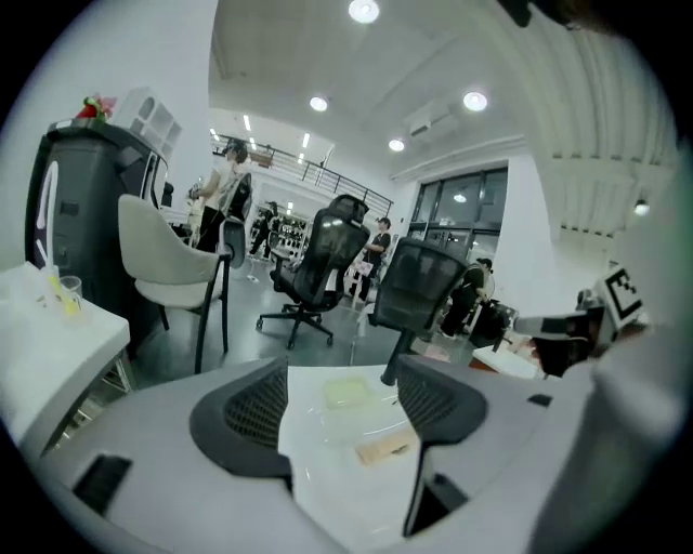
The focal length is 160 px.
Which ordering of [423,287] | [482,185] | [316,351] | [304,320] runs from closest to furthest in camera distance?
[423,287], [316,351], [304,320], [482,185]

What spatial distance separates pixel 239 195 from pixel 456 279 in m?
1.879

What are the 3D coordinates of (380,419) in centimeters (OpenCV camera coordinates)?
(8.0, 31.4, 28.9)

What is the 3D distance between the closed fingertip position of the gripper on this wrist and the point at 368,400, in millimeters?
336

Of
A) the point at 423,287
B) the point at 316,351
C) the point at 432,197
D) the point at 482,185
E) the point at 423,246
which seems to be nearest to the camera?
the point at 423,246

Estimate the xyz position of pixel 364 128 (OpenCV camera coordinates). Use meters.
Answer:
(0.718, -5.397, 4.676)

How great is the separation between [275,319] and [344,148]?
262.55 inches

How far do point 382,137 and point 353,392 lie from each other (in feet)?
23.777

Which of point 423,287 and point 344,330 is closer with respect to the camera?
point 423,287

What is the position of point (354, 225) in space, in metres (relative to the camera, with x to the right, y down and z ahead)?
(0.071, -0.362, 1.110)

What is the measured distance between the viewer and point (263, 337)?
1.158 metres

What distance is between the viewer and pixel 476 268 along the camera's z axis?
7.696 feet

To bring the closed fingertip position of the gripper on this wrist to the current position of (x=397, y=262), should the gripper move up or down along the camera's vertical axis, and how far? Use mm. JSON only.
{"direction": "up", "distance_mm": 146}

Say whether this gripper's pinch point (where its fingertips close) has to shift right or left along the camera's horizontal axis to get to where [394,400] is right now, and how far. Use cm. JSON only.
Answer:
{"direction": "right", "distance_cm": 12.1}

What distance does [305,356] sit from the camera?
1.115m

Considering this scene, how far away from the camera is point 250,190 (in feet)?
4.500

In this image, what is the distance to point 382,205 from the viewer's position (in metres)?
6.480

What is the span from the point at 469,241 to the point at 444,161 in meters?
2.781

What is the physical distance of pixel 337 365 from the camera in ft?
3.691

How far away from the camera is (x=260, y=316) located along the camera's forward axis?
127.6 centimetres

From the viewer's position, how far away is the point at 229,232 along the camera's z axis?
4.241 feet

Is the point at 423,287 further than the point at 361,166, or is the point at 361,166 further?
the point at 361,166

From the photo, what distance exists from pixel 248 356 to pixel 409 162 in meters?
7.498

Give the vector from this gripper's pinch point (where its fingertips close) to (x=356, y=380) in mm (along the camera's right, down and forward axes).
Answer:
(25, 224, 287)

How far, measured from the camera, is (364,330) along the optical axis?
3.810 feet

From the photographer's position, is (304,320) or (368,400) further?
(304,320)

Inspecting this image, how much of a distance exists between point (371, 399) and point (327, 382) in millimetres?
118
